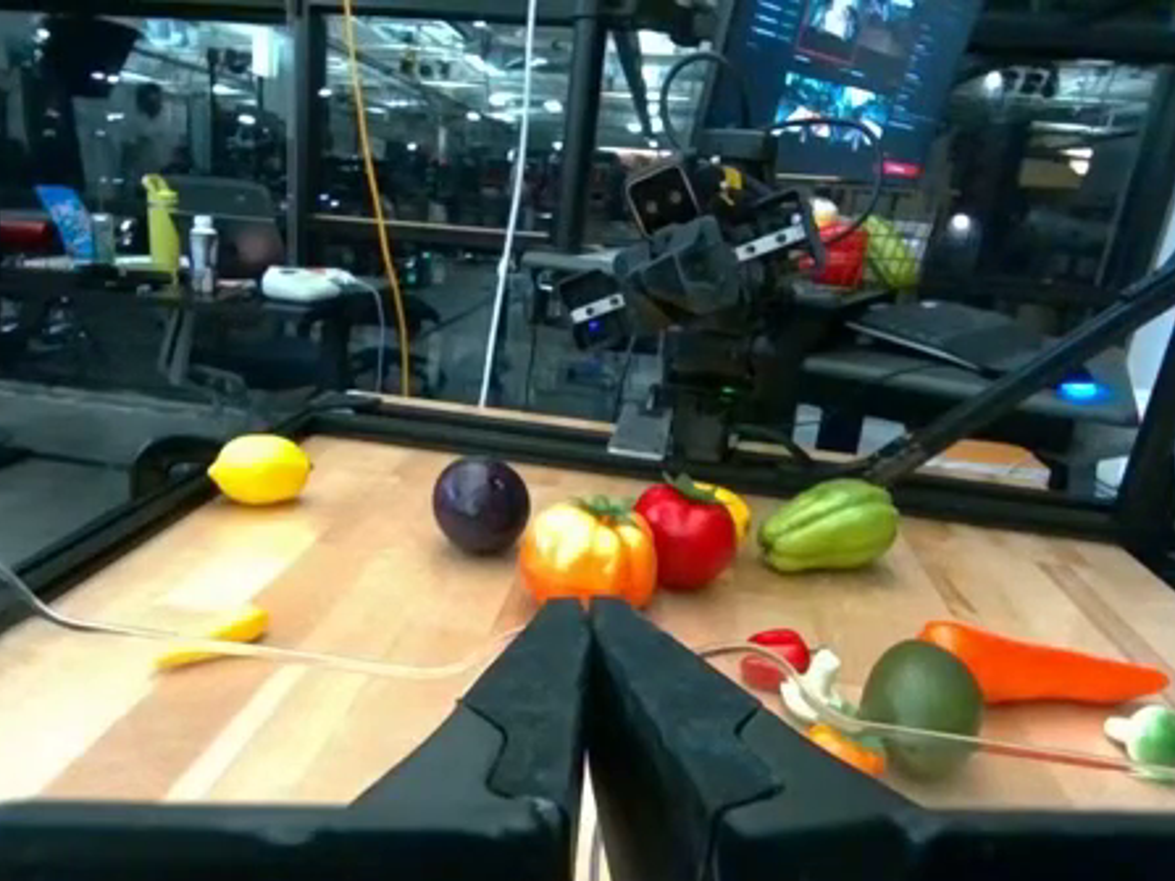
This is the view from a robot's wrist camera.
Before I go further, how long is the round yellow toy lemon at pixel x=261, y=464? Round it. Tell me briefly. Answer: It's 7 cm long.
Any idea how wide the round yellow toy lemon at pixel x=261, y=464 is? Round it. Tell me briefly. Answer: About 5 cm.
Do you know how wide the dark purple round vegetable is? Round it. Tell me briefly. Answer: Maybe 6 cm.
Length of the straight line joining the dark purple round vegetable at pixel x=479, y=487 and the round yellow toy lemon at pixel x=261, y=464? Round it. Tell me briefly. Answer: approx 17 cm
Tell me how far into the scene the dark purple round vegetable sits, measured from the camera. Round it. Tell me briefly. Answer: It's roughly 55 cm from the lens.
